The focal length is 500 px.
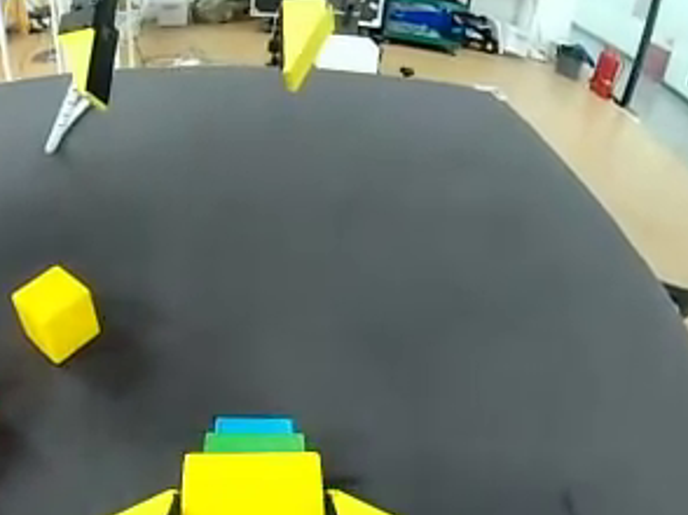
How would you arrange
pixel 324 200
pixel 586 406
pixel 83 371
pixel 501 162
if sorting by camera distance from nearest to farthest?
pixel 83 371 → pixel 586 406 → pixel 324 200 → pixel 501 162

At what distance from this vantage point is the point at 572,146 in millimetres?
2660

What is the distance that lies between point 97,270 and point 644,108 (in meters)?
4.66

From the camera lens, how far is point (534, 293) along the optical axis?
31.1 centimetres

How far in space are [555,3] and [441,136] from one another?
15.950 feet

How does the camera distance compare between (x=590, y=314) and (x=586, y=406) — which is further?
(x=590, y=314)

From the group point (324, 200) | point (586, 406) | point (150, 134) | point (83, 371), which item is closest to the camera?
point (83, 371)

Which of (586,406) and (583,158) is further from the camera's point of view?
(583,158)

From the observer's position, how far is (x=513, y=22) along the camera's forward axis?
4.21 meters

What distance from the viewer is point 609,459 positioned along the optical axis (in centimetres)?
21.9

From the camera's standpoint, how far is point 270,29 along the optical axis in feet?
11.48

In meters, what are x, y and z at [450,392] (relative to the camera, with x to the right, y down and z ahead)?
(0.055, 0.066, 0.239)

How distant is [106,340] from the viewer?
0.23 meters

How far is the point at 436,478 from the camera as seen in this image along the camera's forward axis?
0.656ft

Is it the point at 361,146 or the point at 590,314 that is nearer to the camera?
the point at 590,314

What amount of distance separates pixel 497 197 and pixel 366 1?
11.339ft

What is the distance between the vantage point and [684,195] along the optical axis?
2.59 metres

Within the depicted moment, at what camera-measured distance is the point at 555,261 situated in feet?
1.13

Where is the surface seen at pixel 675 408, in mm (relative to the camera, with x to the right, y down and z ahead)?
(216, 86, 253)

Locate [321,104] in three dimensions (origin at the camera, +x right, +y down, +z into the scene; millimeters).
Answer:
(-19, -155, 484)

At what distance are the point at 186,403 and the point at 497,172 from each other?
34.1cm

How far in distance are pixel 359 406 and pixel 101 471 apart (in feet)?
0.39

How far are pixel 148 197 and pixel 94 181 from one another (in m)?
0.05
